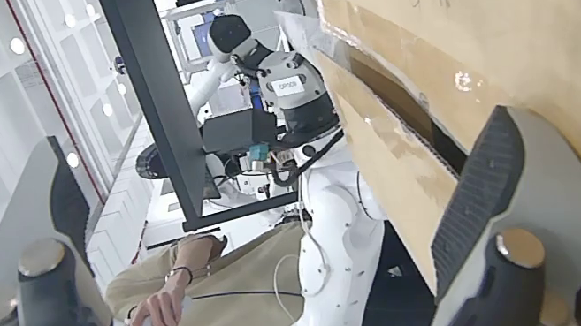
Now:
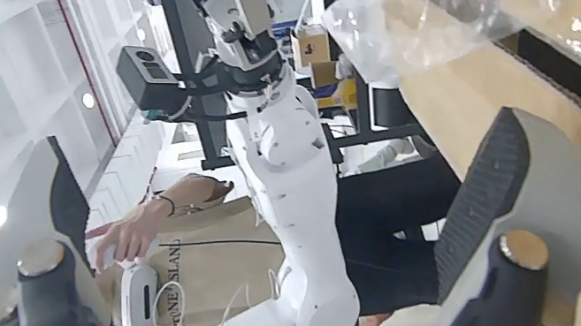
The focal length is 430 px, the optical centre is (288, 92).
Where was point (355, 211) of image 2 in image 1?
hidden
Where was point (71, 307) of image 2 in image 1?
on the gripper
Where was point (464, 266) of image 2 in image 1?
on the gripper
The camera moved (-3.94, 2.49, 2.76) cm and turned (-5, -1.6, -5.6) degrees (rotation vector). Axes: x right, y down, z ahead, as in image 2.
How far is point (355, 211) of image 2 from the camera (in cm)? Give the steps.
Same point in image 1: hidden, so can't triangulate
Depth by eye ~ 95.0 cm
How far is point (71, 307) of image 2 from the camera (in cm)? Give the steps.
Same point in image 1: it moves with the camera, so can't triangulate
Depth by eye ~ 7.0 cm
